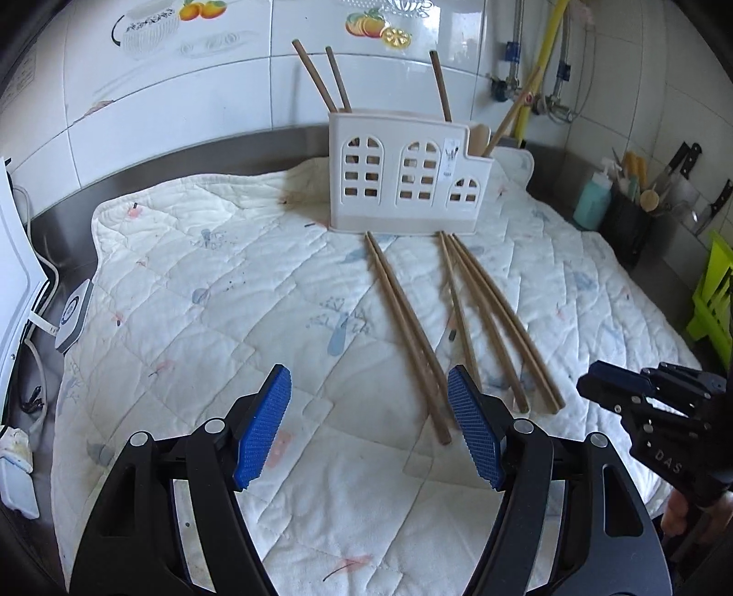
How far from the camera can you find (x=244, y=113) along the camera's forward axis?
0.958 feet

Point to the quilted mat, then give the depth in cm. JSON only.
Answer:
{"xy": [192, 256], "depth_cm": 28.4}

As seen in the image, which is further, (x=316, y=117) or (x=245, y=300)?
(x=316, y=117)

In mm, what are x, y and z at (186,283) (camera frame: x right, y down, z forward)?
(-192, -13, 251)

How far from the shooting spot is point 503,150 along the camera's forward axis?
42.3 cm

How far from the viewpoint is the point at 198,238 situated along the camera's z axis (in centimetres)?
31.2

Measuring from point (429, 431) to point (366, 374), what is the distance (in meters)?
0.060

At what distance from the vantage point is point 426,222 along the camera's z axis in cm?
32.7

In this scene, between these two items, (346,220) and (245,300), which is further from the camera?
(346,220)

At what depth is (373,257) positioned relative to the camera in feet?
0.968

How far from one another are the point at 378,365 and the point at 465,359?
0.069 meters

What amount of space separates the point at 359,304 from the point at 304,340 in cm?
5.9

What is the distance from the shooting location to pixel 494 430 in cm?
7.1

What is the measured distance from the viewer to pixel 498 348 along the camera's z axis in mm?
213

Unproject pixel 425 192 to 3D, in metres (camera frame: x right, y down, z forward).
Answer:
(0.064, -0.118, 0.300)

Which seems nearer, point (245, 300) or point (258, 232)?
point (245, 300)

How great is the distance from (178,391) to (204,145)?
298 mm

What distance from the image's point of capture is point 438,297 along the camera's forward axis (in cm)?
25.8
